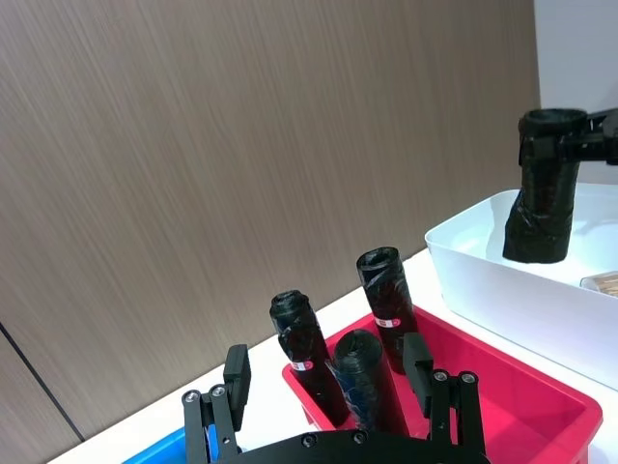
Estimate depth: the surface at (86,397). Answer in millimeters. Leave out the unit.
500
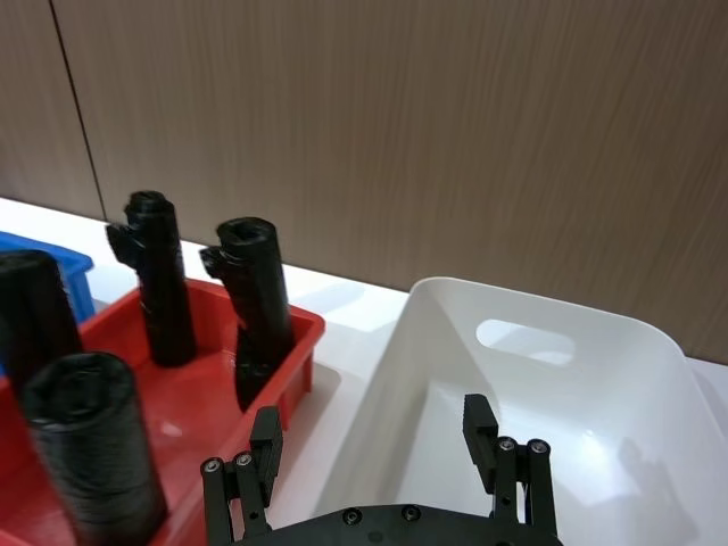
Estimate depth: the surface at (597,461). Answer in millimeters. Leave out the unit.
358
